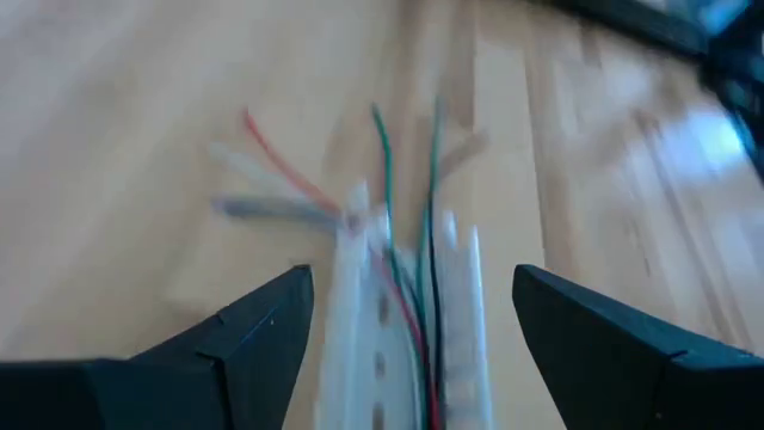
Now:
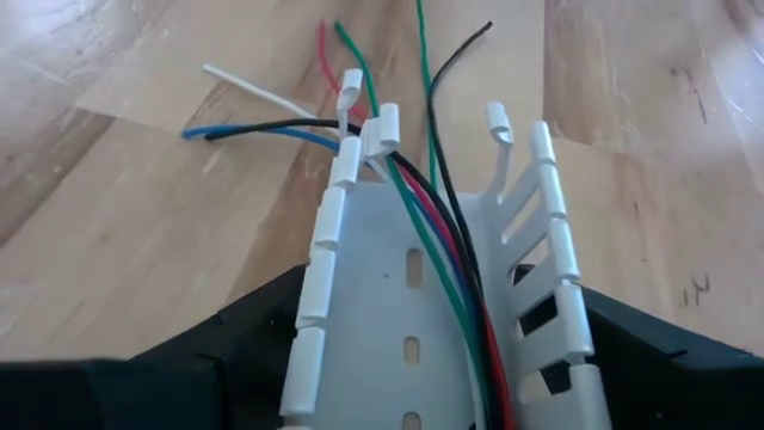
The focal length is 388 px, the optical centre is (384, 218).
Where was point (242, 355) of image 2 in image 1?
on the gripper
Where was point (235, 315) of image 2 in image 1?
on the gripper
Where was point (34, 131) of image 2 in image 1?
hidden
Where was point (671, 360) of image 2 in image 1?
on the gripper
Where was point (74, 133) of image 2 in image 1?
hidden
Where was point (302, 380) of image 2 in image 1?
moved
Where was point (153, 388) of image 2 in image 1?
on the gripper
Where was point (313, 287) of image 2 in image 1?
moved
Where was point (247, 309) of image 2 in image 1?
on the gripper
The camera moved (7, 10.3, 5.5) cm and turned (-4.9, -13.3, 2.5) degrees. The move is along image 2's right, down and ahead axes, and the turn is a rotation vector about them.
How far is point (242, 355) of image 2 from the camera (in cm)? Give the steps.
In image 1: it moves with the camera, so can't triangulate
Estimated depth ≈ 6.4 cm
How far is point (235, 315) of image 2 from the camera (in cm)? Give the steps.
In image 1: it moves with the camera, so can't triangulate
Estimated depth ≈ 7.3 cm
